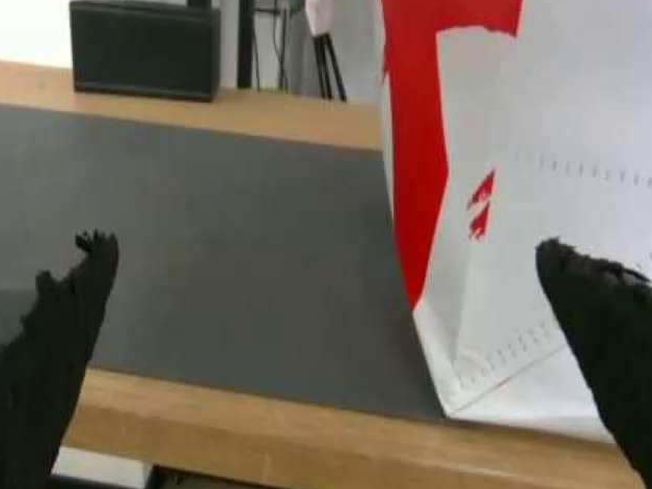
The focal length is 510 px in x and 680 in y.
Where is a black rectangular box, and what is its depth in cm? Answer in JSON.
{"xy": [144, 48], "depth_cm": 72.4}
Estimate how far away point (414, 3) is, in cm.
21.4
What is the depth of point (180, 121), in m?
0.666
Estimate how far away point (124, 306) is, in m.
0.322
